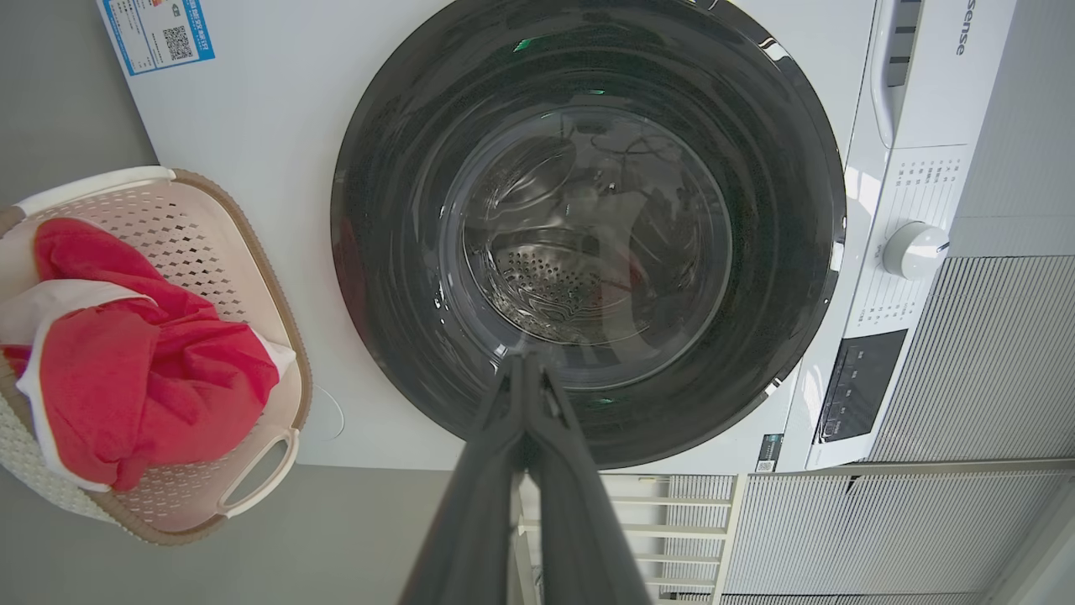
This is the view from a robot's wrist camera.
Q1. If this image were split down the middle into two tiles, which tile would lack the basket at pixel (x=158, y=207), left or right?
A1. Right

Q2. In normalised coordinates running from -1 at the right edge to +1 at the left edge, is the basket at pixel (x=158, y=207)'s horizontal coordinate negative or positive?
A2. Positive

